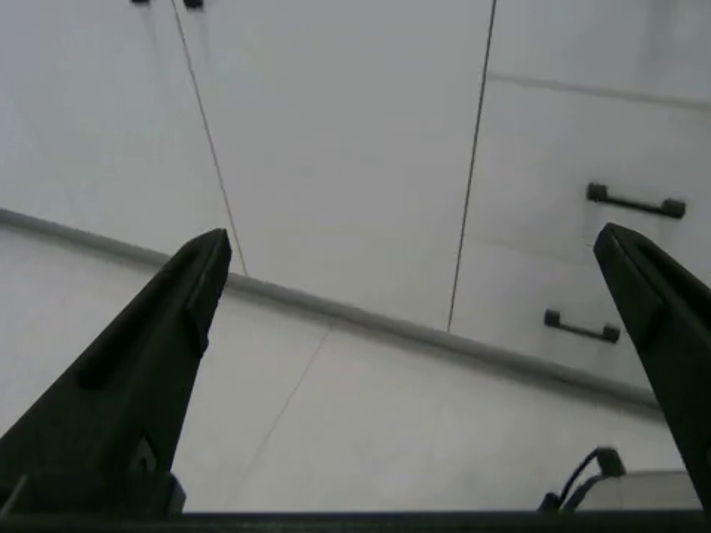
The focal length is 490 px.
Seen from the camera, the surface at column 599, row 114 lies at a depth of 0.488m.
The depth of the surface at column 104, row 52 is 0.698m.
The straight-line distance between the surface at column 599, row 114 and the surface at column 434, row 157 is 0.191m.
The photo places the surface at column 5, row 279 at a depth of 1.059m.
